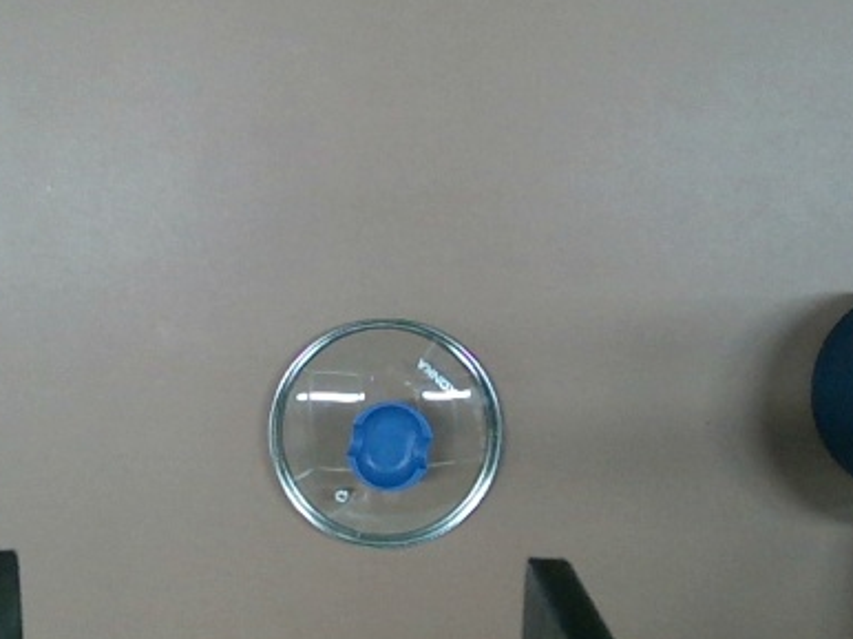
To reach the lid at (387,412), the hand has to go right.
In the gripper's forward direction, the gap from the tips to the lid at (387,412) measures 428 millimetres.
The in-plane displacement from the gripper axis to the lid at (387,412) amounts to 52 millimetres to the right and 65 millimetres down.
